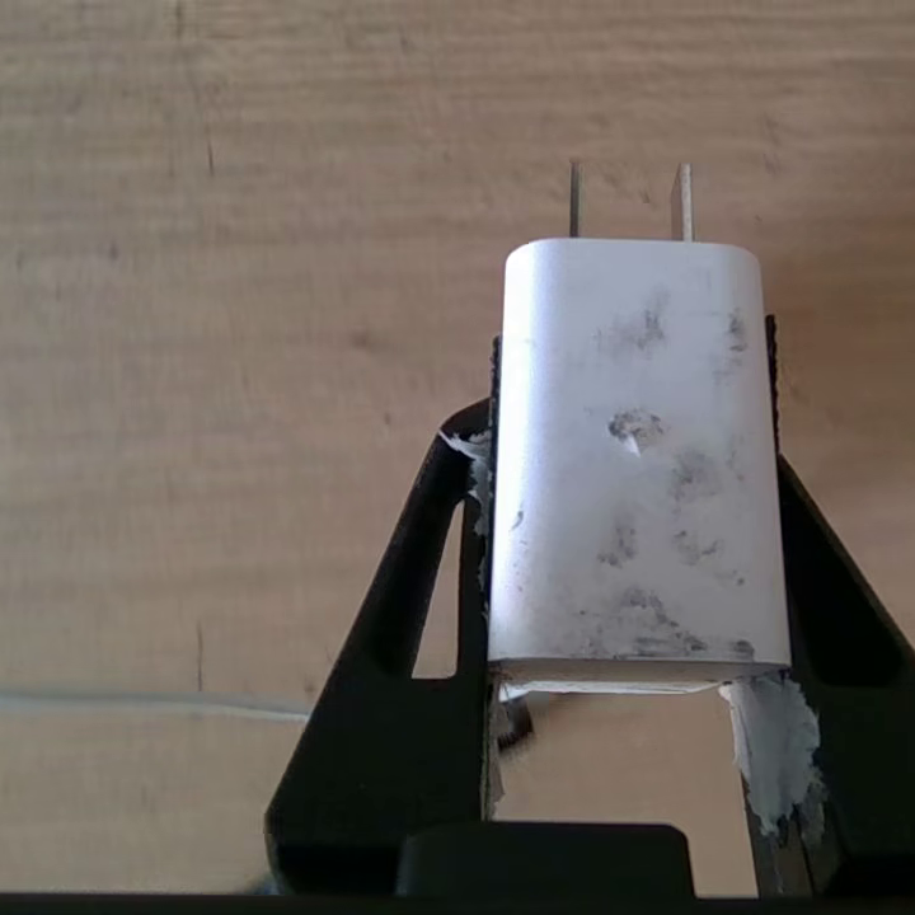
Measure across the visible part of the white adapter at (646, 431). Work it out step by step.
Real size ≈ 3.2 cm
Endpoints: (494, 441), (772, 423)
Apparent size = √((772 - 494)² + (441 - 423)²) = 279 px
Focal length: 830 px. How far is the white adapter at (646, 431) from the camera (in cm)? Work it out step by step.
Depth = focal length · real size / apparent size = 830 · 3.2 / 279 = 9.5 cm
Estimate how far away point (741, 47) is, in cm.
13.5
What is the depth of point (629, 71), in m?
0.135
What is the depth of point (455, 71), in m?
0.133
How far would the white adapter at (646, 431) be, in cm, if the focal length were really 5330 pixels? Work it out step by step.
Depth = focal length · real size / apparent size = 5330 · 3.2 / 279 = 61.1 cm
